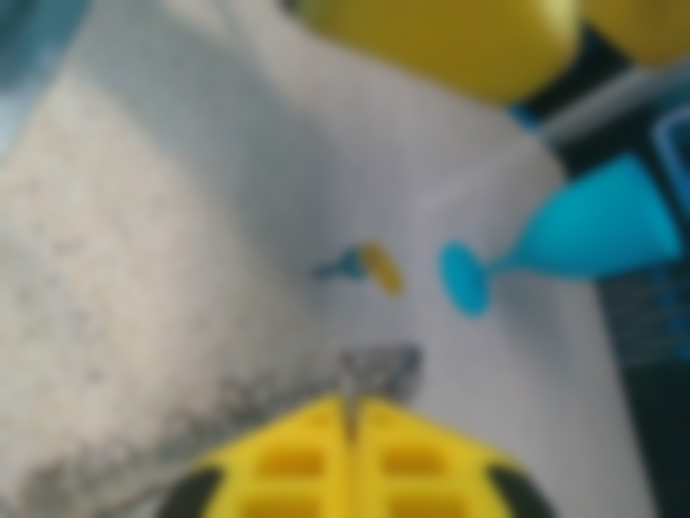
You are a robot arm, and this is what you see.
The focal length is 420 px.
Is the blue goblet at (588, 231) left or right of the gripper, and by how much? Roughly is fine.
Estimate: 169 mm to the right.
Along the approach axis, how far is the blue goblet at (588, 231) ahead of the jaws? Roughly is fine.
About 210 mm, forward only.
